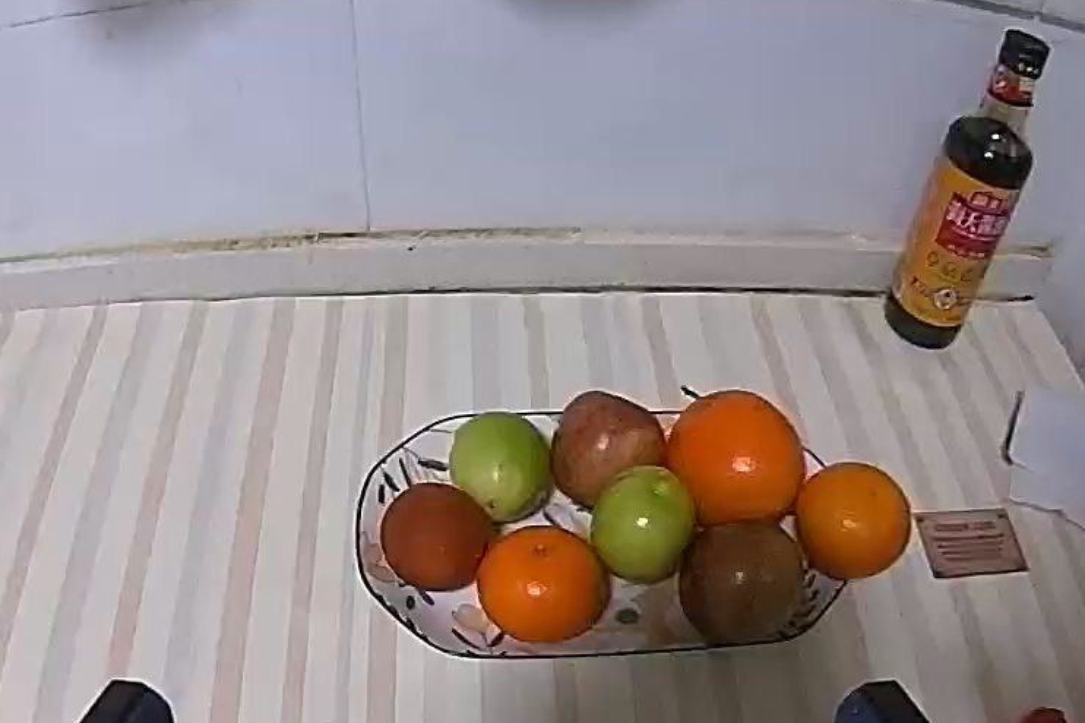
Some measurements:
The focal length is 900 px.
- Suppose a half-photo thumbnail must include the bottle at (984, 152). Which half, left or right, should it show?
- Right
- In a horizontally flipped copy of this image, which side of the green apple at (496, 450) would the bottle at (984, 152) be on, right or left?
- Left
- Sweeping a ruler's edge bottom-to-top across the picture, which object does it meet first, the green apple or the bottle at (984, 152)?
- The green apple
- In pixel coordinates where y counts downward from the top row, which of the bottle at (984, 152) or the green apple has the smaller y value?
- The bottle
